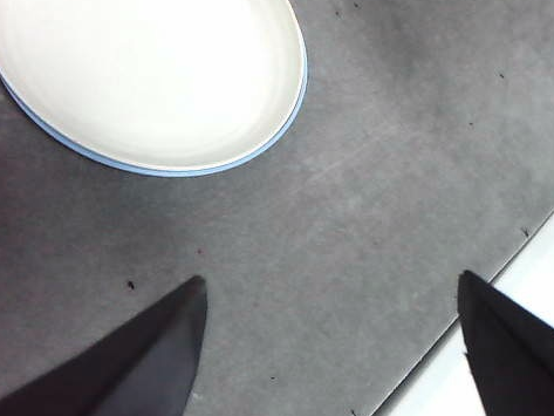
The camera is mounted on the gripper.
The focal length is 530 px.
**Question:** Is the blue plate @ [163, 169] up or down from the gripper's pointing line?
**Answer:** Down.

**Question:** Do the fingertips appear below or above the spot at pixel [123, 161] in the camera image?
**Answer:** Below.

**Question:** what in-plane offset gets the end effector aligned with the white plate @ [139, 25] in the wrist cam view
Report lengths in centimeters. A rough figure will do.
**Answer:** Left 13 cm / up 3 cm.

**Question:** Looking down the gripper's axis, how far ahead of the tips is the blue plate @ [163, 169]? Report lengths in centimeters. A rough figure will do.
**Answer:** 20 cm.

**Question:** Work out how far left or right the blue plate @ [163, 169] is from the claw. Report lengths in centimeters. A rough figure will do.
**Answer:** Left 10 cm.

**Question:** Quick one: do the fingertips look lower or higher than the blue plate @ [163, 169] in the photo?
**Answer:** Lower.

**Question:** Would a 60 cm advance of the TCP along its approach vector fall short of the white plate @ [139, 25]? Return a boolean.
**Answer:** False

